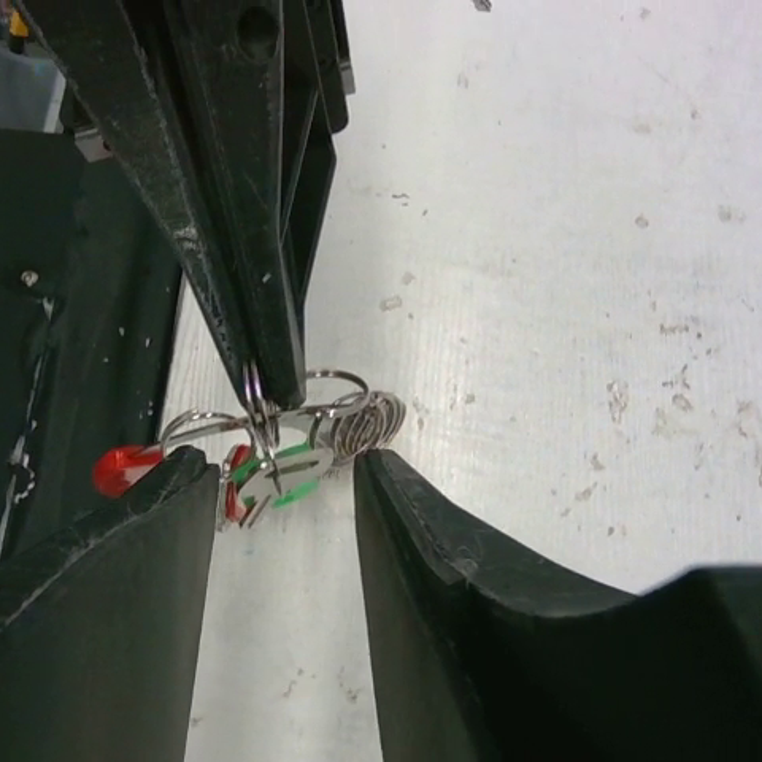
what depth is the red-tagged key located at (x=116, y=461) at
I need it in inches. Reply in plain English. Around 7.2 inches.
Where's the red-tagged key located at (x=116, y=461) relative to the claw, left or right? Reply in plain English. I'm going with left.
